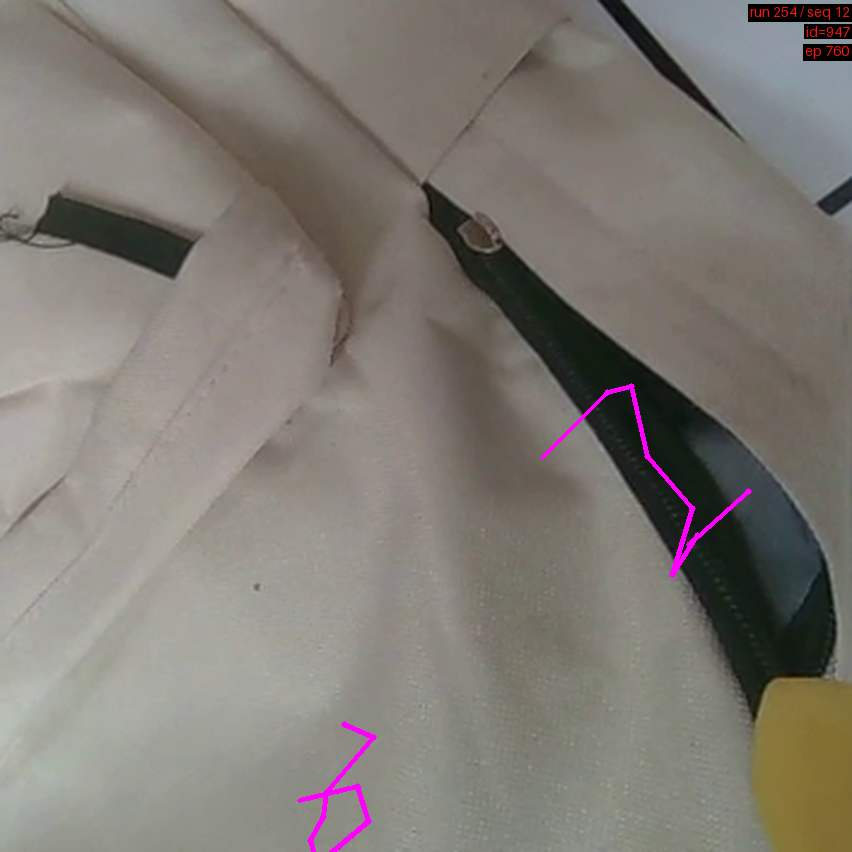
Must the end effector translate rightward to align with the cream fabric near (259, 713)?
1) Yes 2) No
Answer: 2
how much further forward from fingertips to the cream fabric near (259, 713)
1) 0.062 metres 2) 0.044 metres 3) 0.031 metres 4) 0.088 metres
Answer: 4
